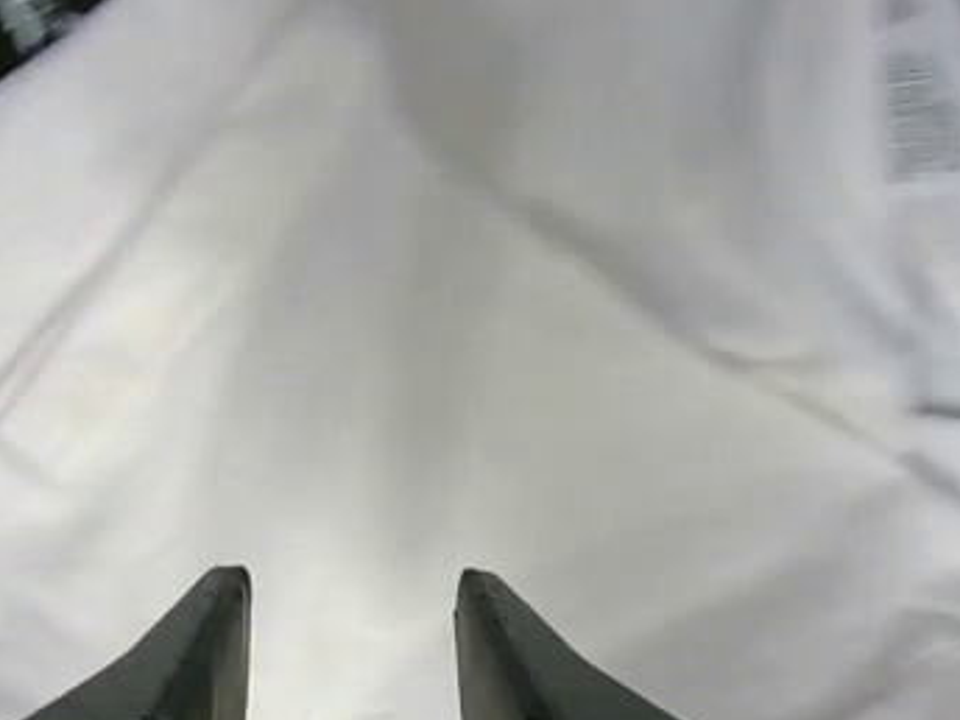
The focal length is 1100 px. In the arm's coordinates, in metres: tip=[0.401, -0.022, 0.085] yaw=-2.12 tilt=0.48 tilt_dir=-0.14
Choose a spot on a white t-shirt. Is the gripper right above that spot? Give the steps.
White t-shirt: at (453, 224)
Going straight down, the gripper lands at: (434, 388)
Gap right in the image ≈ 0.003 m
Gap up in the image ≈ 0.033 m
Image right, in the arm's axes = (cos(yaw), sin(yaw)) = (cos(-2.12), sin(-2.12)) = (-0.522, -0.853)
Image up, in the arm's axes = (-sin(yaw), cos(yaw)) = (0.853, -0.522)
Move = gap right × image right + gap up × image up = 0.003 × (-0.522, -0.853) + 0.033 × (0.853, -0.522) = (0.027, -0.020) m
Target = tip + move = (0.401, -0.022) + (0.027, -0.020) = (0.428, -0.042) m
Distance to move = √(0.027² + (-0.020)²) = 0.034 m
Lined up (within 0.02 m)? 0.034 ≥ 0.02, so no
